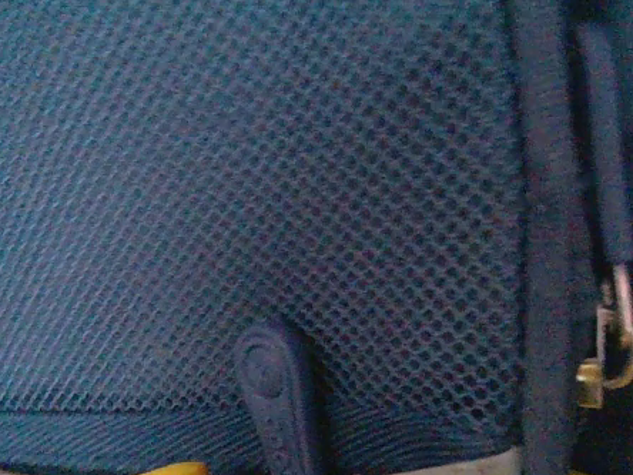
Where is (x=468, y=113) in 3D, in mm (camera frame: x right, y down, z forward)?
(18, -15, 67)

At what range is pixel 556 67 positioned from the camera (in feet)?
0.21

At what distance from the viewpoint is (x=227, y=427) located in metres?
0.09

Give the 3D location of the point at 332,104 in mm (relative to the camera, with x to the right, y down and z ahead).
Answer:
(2, -17, 74)

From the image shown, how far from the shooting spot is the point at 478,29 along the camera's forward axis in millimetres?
66

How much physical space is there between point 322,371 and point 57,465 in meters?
0.06

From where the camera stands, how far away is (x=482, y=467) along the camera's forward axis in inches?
2.74

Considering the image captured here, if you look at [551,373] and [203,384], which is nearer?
[551,373]

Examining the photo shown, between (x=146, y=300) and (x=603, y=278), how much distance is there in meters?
0.07

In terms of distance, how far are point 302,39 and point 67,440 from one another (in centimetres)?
8.2

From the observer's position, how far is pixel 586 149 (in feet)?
0.22

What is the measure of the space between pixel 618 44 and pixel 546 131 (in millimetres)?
16

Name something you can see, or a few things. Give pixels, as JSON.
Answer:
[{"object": "mesh pocket", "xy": [187, 174]}]

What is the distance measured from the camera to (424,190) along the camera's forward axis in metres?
0.07

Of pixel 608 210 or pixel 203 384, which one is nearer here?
pixel 608 210

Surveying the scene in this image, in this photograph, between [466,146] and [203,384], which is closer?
[466,146]

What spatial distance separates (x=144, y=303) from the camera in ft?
0.31

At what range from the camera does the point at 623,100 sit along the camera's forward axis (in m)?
0.07
